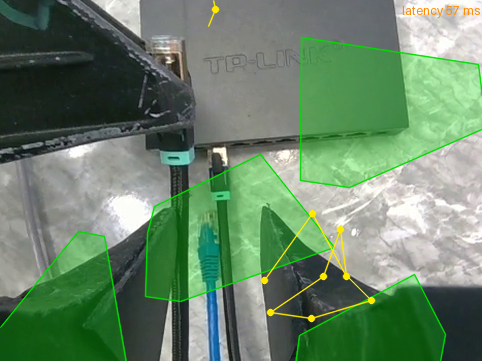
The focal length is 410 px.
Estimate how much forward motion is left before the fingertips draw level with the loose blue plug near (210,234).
48 millimeters
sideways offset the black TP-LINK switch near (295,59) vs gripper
44 millimeters to the right
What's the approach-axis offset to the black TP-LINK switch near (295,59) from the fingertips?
128 millimeters
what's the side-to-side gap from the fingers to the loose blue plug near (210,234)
8 millimeters to the left
